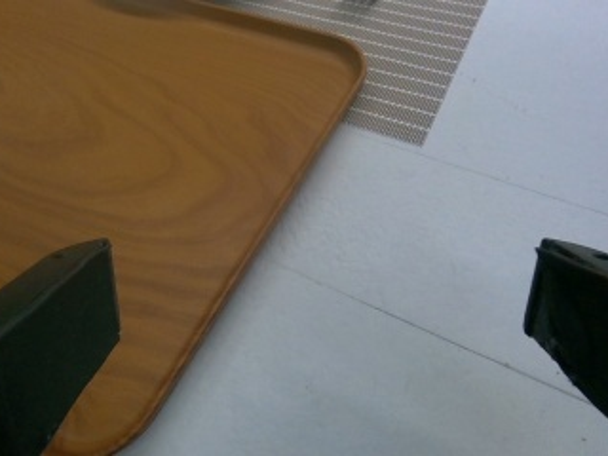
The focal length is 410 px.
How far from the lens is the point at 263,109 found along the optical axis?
0.244m

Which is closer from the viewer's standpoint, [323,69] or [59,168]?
[59,168]

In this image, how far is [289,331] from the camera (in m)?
0.180

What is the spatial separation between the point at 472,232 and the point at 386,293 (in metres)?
0.054

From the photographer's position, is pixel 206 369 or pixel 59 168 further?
pixel 59 168

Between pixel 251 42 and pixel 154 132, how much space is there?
0.308 feet

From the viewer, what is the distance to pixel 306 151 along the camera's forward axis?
227 millimetres

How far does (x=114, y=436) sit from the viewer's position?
15.6cm

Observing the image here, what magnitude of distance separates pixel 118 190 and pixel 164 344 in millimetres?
92

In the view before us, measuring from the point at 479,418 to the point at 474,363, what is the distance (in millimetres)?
21

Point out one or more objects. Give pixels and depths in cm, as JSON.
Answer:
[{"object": "mat", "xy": [413, 67], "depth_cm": 26.5}]

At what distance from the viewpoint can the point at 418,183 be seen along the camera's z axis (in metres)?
0.218

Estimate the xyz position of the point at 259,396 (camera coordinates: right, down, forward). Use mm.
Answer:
(-18, 68, 166)

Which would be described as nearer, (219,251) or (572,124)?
(219,251)

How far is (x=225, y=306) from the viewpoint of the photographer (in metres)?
0.186

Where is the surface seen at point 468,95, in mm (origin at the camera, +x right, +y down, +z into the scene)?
(97, -79, 250)

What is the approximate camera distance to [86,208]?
213 mm

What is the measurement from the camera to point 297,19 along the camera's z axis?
0.294 metres
